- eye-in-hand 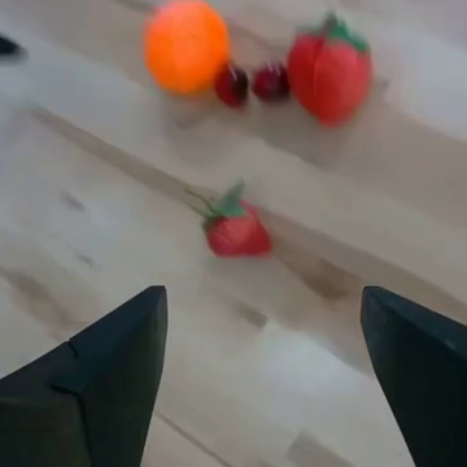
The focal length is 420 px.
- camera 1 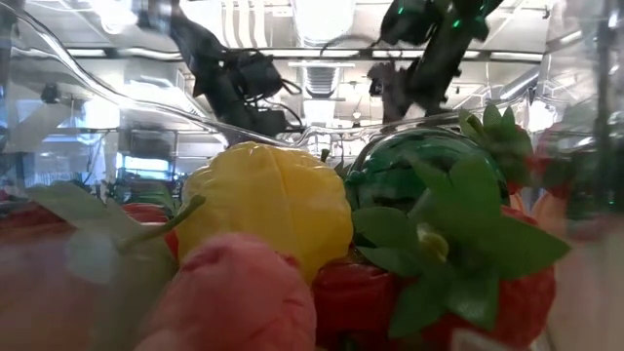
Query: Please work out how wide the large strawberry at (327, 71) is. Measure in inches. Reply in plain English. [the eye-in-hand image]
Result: Around 1.9 in across.
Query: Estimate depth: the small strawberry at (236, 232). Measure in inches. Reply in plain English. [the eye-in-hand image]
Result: Around 8.8 in.
